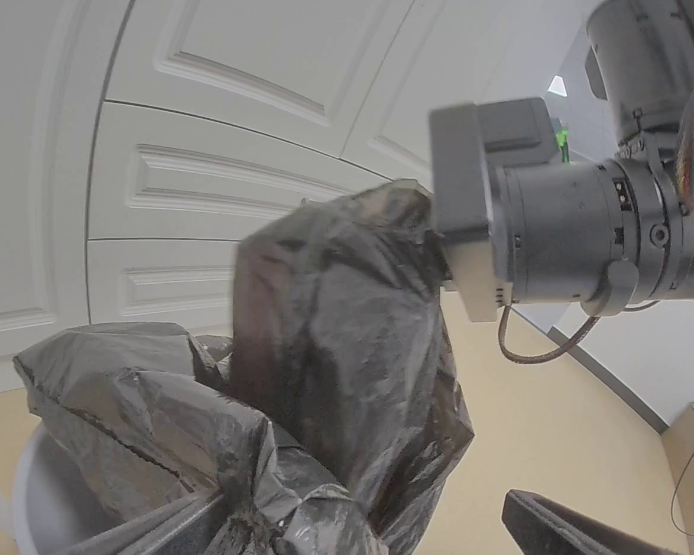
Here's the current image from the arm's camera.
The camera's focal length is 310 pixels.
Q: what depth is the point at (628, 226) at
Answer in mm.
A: The distance from the camera to the point at (628, 226) is 82 millimetres.
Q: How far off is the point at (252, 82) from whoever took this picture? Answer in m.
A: Along the camera's viewing axis, the point at (252, 82) is 0.408 metres out.
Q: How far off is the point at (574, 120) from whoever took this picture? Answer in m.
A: The z-distance from the camera to the point at (574, 120) is 3.961 metres.
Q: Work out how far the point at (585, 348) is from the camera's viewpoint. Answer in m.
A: The point at (585, 348) sits 1.771 metres from the camera.
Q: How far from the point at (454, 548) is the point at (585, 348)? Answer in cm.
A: The distance separating the point at (585, 348) and the point at (454, 548) is roughly 205.9 centimetres.
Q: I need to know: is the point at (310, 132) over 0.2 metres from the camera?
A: Yes
